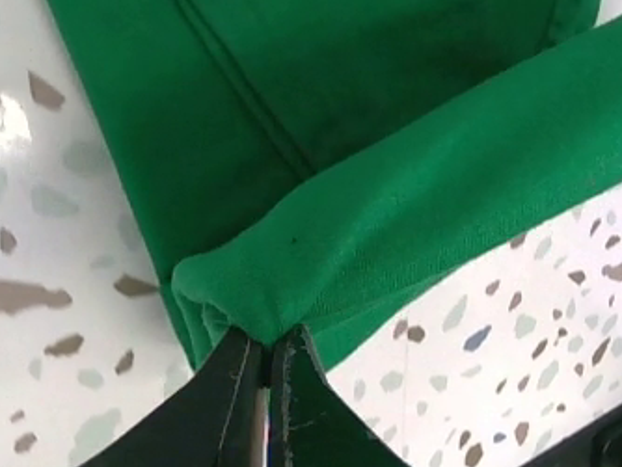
Operator: Please report the distance between the lens and the spot at pixel (511, 436). Answer in cm.
Robot: 44.7 centimeters
Operator: Which is the more faraway one, the spot at pixel (135, 447) or the spot at pixel (66, 41)?
Robot: the spot at pixel (66, 41)
Operator: Which of the spot at pixel (604, 434) or the spot at pixel (419, 13) is the shorter distance from the camera?
Robot: the spot at pixel (419, 13)
Operator: What's the depth of the spot at pixel (228, 395) in this frame, in cm?
Robot: 9.9 centimeters
Operator: Say the depth of the spot at pixel (328, 220). Answer in cm.
Robot: 14.7 centimeters
